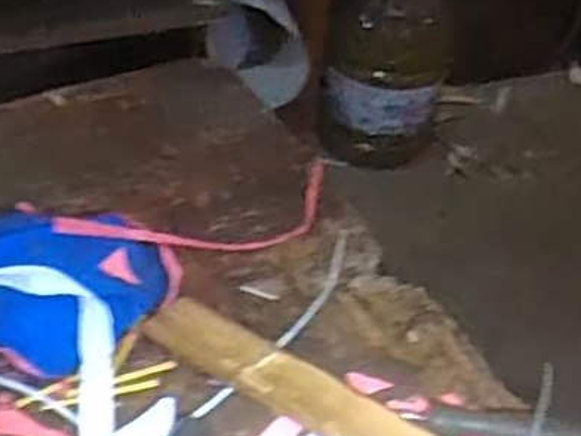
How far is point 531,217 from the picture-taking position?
185.6 cm

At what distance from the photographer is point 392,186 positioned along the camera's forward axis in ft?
5.994

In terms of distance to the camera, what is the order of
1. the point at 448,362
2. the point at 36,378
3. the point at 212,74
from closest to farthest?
the point at 36,378
the point at 448,362
the point at 212,74

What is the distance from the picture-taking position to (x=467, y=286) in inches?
76.16

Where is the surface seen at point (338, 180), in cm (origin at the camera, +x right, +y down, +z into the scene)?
(9.5, -7.5, 179.2)

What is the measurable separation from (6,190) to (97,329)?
0.201 meters

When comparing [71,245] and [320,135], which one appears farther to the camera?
[320,135]

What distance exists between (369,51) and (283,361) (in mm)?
1199

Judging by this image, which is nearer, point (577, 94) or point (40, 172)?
point (40, 172)

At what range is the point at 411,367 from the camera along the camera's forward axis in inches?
24.63

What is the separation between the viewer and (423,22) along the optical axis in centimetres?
169.5

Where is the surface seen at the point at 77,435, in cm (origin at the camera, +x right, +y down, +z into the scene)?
(-13.1, 13.4, 55.4)

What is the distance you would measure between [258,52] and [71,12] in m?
0.328

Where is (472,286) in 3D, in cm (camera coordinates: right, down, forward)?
(38.8, 14.8, 192.7)

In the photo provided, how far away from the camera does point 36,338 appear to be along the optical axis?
1.901ft

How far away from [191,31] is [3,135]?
0.816 metres

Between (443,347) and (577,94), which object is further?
(577,94)

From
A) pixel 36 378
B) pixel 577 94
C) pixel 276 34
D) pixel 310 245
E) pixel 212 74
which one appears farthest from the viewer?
pixel 577 94

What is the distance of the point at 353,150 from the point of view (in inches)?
70.38

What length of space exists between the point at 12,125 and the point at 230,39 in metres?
0.839

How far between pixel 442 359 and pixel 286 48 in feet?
3.567

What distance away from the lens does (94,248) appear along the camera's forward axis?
2.053 feet

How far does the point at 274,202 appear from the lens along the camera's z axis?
749 mm
